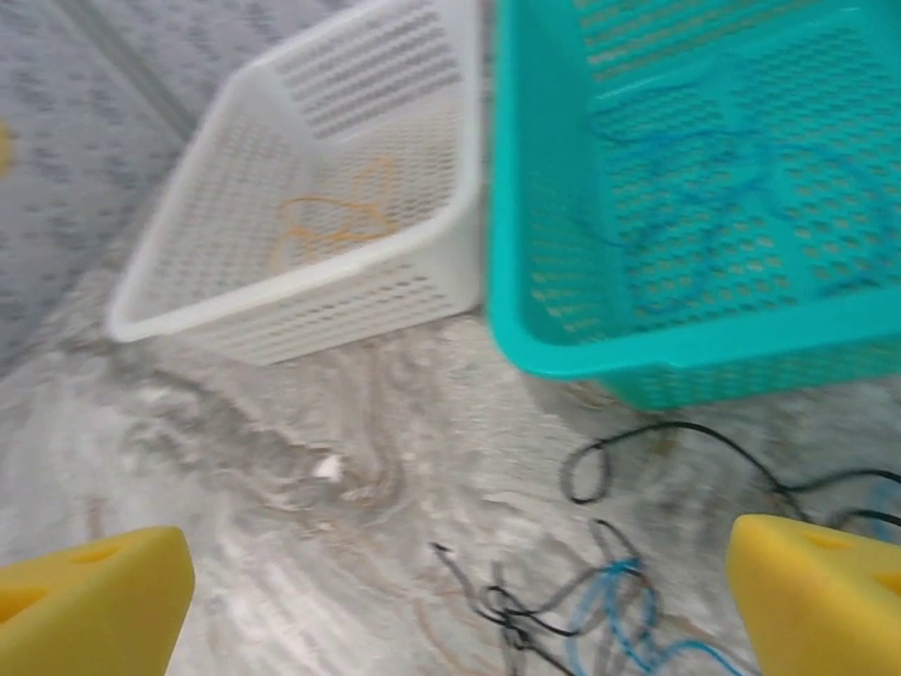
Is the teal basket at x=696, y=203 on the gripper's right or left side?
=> right
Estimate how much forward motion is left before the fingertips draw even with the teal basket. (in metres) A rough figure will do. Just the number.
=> 0.27
